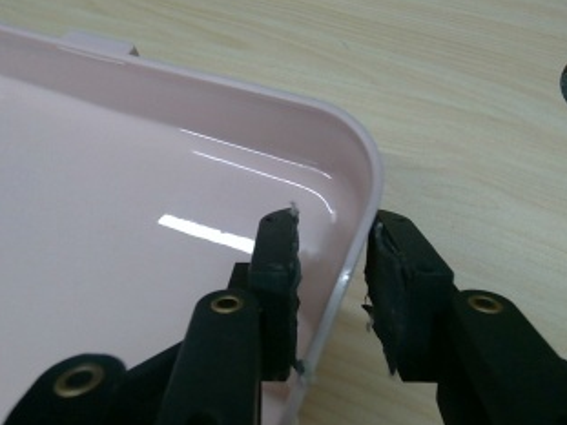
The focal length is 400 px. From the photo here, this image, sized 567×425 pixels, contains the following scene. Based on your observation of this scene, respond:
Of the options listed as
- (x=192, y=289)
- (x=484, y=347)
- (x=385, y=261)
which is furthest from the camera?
(x=192, y=289)

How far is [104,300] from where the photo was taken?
174mm

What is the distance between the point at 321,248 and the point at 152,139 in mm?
102

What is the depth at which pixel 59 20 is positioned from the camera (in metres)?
0.301

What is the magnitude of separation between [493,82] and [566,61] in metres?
0.040

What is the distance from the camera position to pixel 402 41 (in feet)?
0.767

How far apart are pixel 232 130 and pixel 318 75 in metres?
0.085

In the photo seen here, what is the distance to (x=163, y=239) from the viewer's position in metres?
0.179

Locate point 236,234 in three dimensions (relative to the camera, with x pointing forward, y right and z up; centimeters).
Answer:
(17.5, -2.1, -1.0)

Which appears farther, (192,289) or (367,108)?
(367,108)

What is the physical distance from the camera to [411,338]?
3.06 inches

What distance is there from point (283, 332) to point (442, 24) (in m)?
0.225

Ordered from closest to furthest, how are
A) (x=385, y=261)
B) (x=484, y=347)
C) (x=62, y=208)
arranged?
1. (x=484, y=347)
2. (x=385, y=261)
3. (x=62, y=208)

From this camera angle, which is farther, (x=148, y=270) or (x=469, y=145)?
(x=469, y=145)

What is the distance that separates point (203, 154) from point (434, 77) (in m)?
0.137

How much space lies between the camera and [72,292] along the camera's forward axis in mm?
177

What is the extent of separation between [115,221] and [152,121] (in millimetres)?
53

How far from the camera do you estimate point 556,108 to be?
201 mm

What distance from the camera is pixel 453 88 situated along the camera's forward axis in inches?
8.53

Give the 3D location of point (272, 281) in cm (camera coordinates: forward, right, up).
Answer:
(7.8, -0.2, -1.4)

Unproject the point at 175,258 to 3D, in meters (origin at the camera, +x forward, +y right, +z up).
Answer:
(0.175, -0.047, -0.020)

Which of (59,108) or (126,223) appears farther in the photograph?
(59,108)

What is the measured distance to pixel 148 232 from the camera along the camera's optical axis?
7.17 inches
